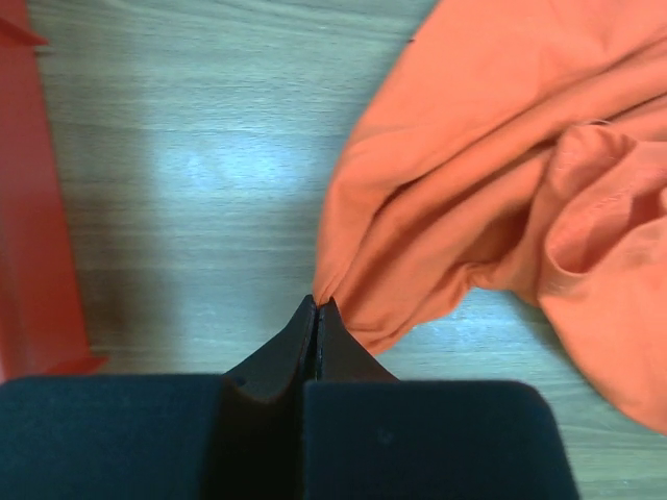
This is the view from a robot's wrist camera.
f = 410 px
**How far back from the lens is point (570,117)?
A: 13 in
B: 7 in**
B

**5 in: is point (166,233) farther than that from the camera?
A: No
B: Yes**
B

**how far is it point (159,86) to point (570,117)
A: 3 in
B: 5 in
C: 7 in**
C

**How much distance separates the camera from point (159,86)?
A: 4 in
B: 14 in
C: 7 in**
C

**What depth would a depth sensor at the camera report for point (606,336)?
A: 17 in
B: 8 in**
B

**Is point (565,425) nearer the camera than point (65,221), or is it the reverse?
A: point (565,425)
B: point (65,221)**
B

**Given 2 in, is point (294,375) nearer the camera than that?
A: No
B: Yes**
A

